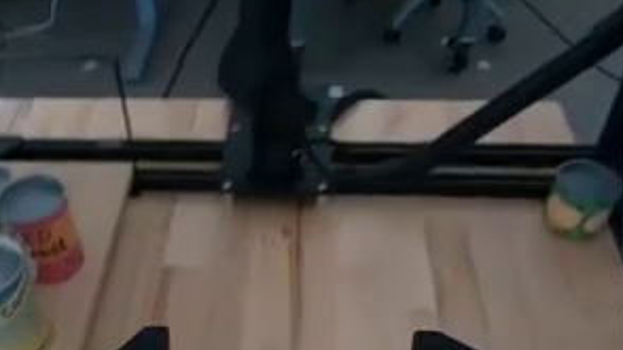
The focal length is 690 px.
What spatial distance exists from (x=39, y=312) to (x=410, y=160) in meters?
0.428

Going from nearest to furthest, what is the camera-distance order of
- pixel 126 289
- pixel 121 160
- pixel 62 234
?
pixel 62 234 < pixel 126 289 < pixel 121 160

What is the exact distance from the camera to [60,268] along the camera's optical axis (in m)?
0.624

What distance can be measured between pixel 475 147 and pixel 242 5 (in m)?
0.336

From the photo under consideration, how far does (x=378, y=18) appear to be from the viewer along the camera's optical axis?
282.0 cm

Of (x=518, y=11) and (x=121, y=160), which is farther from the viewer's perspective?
(x=518, y=11)

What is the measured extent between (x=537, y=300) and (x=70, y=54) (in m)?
2.304

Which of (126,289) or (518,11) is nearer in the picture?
(126,289)

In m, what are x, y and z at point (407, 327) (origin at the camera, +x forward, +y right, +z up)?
(0.662, 0.091, -0.148)

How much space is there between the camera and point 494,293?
2.294 ft

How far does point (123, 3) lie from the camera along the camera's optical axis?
2.910 m

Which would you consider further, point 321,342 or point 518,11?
point 518,11

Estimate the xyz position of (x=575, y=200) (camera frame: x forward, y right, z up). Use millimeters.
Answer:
(741, 270, -29)

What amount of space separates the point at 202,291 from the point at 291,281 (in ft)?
0.302

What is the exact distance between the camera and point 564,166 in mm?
768

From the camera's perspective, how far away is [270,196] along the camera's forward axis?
792mm

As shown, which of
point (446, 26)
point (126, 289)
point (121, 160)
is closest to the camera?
point (126, 289)

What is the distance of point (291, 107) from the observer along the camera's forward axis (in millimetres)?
735

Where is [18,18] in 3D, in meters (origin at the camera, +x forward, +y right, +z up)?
(2.833, -1.231, 0.655)

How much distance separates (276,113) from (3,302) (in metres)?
0.347

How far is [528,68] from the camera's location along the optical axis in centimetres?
256.0

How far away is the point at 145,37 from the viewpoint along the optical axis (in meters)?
2.612

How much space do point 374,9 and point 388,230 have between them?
224.0 centimetres
